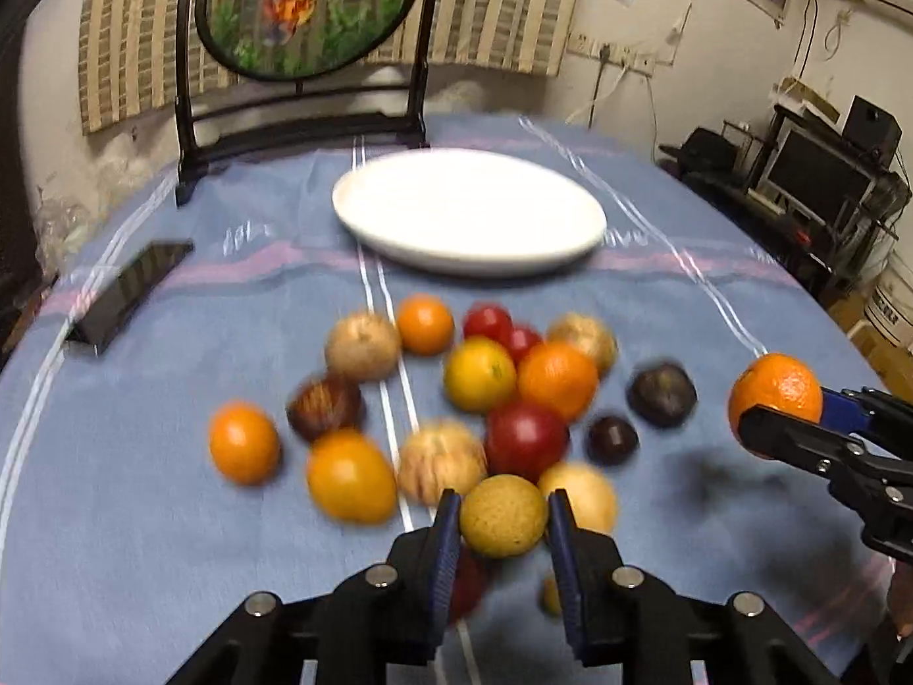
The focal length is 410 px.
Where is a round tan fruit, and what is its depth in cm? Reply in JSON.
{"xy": [503, 518], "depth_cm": 10.7}
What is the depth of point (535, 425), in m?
0.179
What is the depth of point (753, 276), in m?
0.389
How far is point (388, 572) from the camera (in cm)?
7.8
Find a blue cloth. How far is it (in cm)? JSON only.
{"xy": [262, 298], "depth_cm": 25.5}
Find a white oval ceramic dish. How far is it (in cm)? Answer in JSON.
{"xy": [463, 212], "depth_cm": 36.9}
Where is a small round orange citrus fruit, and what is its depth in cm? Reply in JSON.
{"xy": [244, 440], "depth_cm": 15.5}
